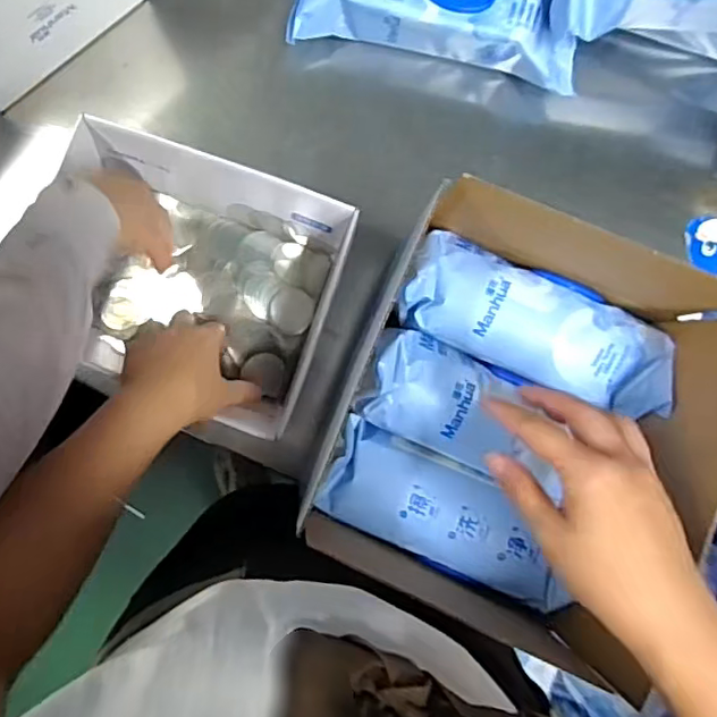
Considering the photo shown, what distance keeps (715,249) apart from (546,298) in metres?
0.220

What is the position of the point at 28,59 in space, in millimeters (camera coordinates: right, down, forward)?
(-317, -290, 542)

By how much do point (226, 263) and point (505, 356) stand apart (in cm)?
25.2

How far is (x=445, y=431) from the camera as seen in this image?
512 mm

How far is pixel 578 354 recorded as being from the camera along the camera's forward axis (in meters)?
0.524

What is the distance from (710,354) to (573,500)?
166 mm

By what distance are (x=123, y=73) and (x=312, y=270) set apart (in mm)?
308

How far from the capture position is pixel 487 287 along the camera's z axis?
51.3 cm

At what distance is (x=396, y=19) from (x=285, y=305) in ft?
0.899

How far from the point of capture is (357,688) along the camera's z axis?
251 mm

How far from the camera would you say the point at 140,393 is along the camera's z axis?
43.8 centimetres

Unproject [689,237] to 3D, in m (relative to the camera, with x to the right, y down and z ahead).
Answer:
(0.277, -0.114, 0.653)

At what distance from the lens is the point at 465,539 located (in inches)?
20.33

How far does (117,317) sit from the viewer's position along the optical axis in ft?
1.890

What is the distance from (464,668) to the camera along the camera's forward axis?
1.172 feet

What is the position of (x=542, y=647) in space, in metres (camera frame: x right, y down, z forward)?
(0.110, 0.186, 0.496)

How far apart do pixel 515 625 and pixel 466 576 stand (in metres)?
0.041

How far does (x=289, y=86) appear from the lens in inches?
24.95
